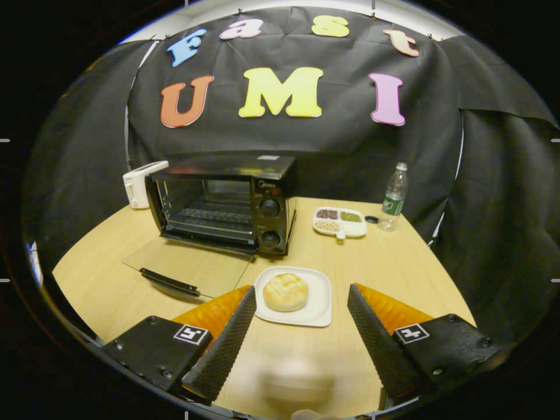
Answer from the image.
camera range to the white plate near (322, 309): 27 cm
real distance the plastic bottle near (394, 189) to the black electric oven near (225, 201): 51 cm
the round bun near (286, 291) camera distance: 27 cm
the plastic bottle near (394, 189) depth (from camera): 44 cm
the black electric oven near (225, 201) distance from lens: 59 cm
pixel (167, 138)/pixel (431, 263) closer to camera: pixel (431, 263)
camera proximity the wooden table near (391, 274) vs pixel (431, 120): the wooden table near (391, 274)
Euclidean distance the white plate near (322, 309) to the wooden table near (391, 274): 19 cm
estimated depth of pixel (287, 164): 40 cm
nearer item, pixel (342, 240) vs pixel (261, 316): pixel (261, 316)
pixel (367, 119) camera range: 61 cm
